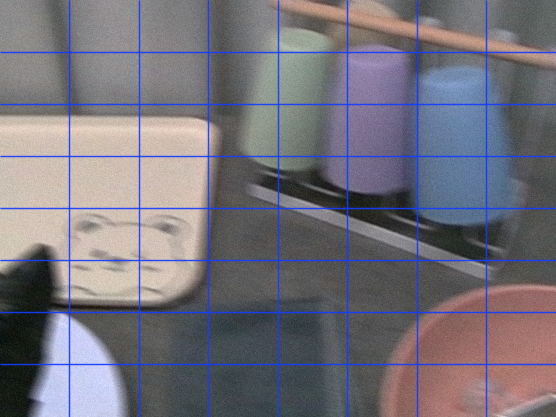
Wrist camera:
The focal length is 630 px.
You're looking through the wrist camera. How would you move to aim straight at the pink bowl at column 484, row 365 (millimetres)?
Go 135mm to the right and 249mm down.
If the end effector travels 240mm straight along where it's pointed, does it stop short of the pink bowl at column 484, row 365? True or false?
false
